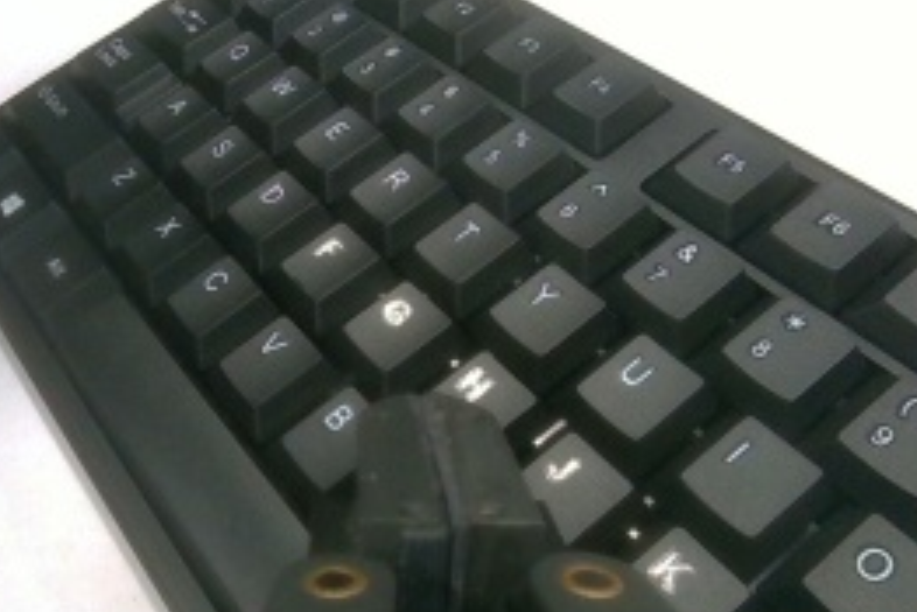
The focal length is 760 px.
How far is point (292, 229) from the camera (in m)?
0.14
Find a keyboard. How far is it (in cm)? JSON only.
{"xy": [341, 197], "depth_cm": 14.3}
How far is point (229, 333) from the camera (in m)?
0.13
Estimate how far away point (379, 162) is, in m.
0.14
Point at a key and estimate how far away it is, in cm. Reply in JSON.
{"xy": [645, 400], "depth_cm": 10.8}
